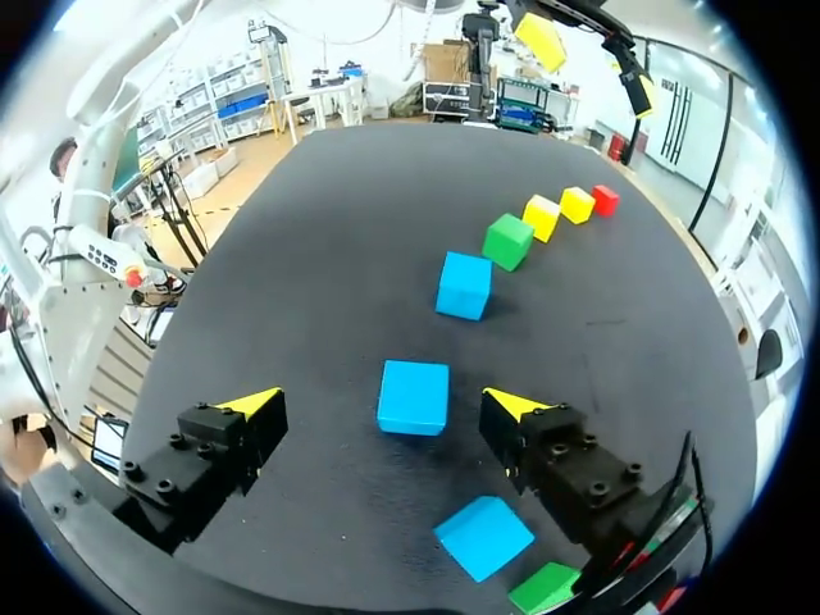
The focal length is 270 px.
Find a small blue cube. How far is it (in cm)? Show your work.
Pixel: (415, 397)
Edge pixels: (379, 395), (447, 401)
Apparent size = √((447 − 379)² + (401 − 395)²) = 68 px
Physical size ≈ 3.0 cm
Depth = focal length × physical size ÷ apparent size = 270 × 3.0 ÷ 68 = 11.9 cm
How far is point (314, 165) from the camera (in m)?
0.349
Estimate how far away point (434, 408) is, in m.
0.110
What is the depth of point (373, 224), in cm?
24.4
